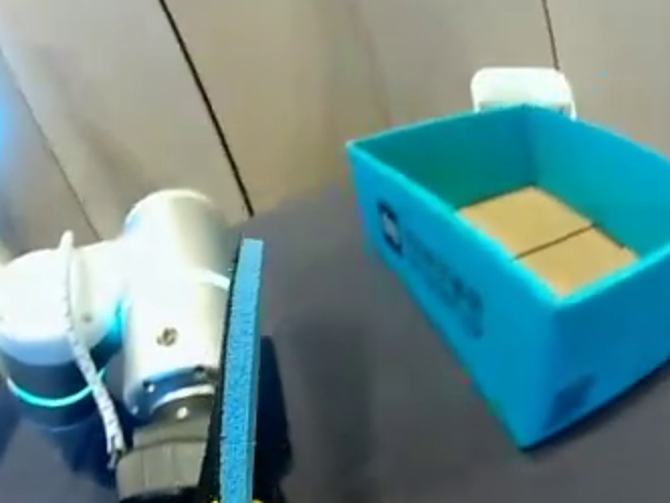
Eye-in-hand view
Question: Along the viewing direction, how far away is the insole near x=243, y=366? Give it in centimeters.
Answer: 10.0

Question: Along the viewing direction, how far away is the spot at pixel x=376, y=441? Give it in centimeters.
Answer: 32.3

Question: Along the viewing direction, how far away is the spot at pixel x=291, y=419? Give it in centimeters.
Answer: 35.9

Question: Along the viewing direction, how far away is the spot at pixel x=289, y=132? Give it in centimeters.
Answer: 153.5

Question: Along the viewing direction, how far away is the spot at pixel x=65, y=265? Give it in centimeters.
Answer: 26.7

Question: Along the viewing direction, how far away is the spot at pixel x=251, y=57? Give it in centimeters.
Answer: 136.3

